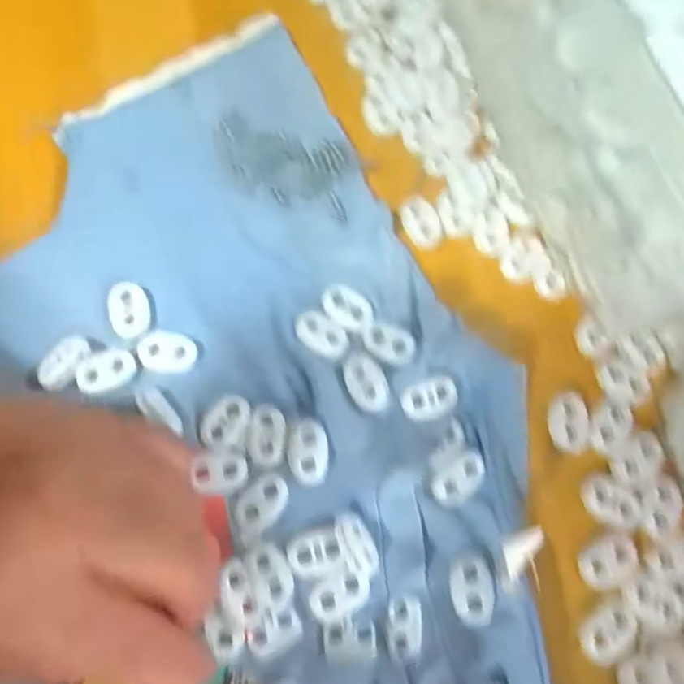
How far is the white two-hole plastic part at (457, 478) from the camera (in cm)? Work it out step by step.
Endpoints: (434, 499), (482, 458)
Physical size ~ 2.4 cm
Apparent size = sqrt((482 - 434)**2 + (499 - 458)**2) = 63 px
Focal length ~ 550 px
Depth = focal length * physical size / apparent size = 550 * 2.4 / 63 = 21.0 cm
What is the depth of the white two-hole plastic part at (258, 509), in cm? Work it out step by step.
Endpoints: (237, 527), (286, 482)
Physical size ~ 2.4 cm
Apparent size = sqrt((286 - 237)**2 + (527 - 482)**2) = 67 px
Depth = focal length * physical size / apparent size = 550 * 2.4 / 67 = 19.7 cm
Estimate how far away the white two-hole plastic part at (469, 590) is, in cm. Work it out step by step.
Endpoints: (467, 554), (478, 627)
Physical size ~ 2.6 cm
Apparent size = sqrt((478 - 467)**2 + (627 - 554)**2) = 74 px
Depth = focal length * physical size / apparent size = 550 * 2.6 / 74 = 19.3 cm
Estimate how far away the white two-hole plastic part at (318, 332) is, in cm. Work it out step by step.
Endpoints: (296, 317), (345, 352)
Physical size ~ 2.4 cm
Apparent size = sqrt((345 - 296)**2 + (352 - 317)**2) = 60 px
Depth = focal length * physical size / apparent size = 550 * 2.4 / 60 = 22.0 cm
